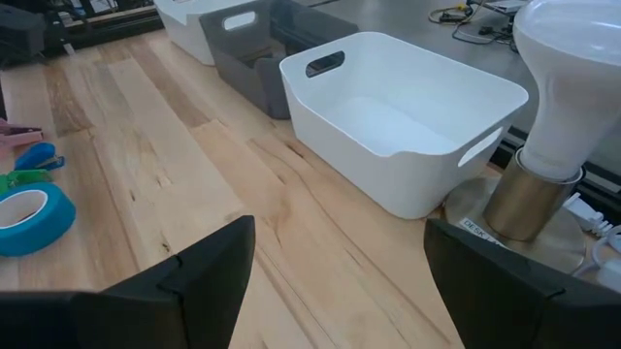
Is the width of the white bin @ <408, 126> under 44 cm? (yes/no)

Yes.

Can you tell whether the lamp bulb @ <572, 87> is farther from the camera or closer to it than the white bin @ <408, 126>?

Closer.

